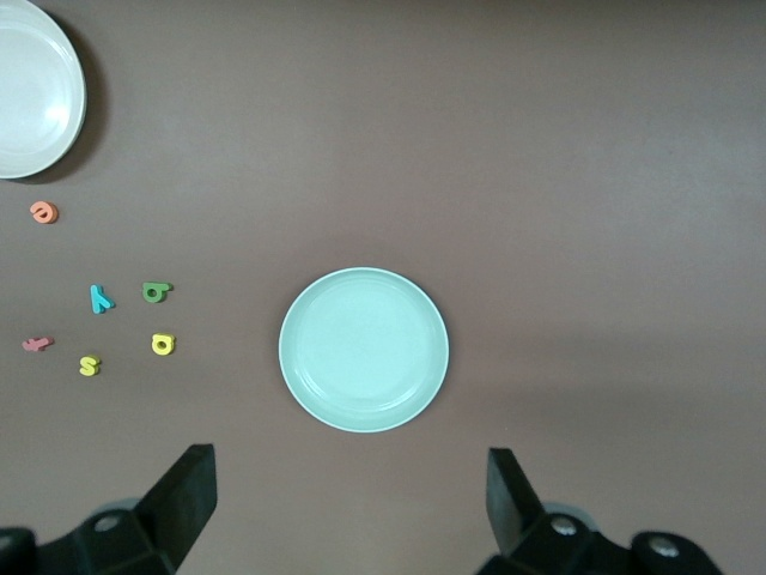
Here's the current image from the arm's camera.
How far off are the gripper fingertips from the green plate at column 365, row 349? In m, please. Roughly is fine.

0.40 meters

